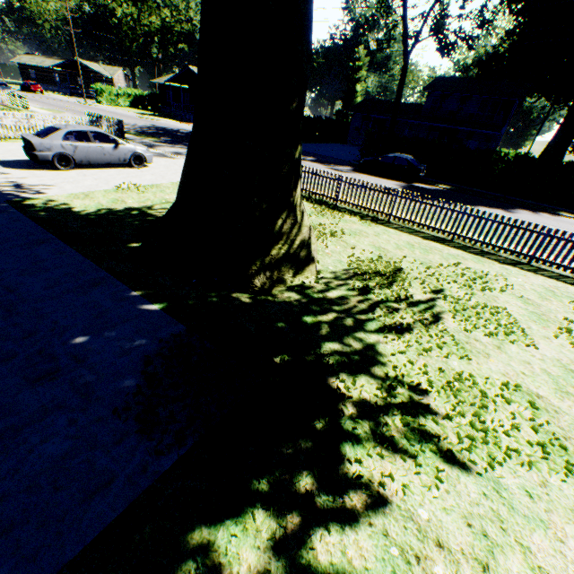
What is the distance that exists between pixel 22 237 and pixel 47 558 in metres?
7.13

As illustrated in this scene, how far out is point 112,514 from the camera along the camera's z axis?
2.68 m

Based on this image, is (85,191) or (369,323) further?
(85,191)

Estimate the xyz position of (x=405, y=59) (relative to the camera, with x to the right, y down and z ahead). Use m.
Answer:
(10.44, -19.98, 25.22)

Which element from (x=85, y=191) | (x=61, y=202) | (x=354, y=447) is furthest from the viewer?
(x=85, y=191)

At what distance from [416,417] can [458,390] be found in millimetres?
1018

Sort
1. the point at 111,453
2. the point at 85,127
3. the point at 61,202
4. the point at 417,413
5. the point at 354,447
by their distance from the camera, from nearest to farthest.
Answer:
the point at 111,453 < the point at 354,447 < the point at 417,413 < the point at 61,202 < the point at 85,127

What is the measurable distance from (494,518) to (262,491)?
2501mm

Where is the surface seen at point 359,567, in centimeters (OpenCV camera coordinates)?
(65, 253, 259)

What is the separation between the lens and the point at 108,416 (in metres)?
3.46

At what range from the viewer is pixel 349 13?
3014 inches

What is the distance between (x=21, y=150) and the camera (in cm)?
1423

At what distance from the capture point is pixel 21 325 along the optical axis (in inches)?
178

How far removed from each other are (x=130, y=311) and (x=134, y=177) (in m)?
10.1

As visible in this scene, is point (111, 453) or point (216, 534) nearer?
point (216, 534)

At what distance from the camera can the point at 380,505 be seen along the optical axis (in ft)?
9.95

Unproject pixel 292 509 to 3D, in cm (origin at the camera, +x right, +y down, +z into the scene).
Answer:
(6, 224, 289)

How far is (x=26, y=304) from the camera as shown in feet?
16.1

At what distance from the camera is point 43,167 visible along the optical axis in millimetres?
12172

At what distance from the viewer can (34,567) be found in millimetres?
2326

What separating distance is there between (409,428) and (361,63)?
7408 cm

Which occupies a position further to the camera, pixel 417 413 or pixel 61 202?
pixel 61 202

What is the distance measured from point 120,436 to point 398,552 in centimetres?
312
